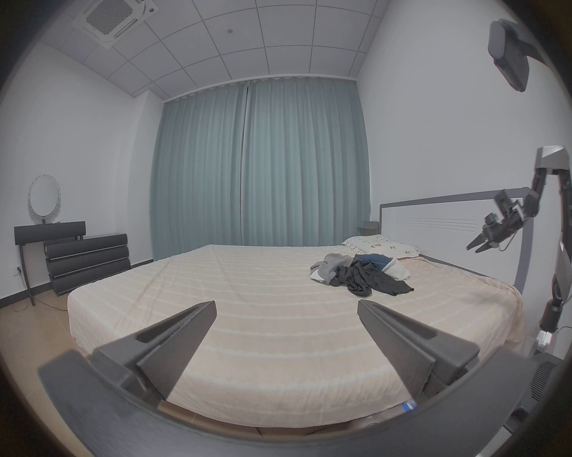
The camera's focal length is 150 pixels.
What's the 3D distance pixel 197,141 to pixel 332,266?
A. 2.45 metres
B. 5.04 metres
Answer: A
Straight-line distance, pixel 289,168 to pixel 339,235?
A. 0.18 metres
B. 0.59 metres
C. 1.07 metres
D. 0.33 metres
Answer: C
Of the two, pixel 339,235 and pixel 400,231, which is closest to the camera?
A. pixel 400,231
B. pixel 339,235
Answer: A
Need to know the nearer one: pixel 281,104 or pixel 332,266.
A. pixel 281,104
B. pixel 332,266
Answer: B
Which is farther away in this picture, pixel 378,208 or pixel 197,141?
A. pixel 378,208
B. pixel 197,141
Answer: B
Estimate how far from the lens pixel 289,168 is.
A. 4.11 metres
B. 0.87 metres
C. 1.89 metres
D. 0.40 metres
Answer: C
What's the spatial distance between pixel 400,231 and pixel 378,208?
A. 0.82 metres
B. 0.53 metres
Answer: B
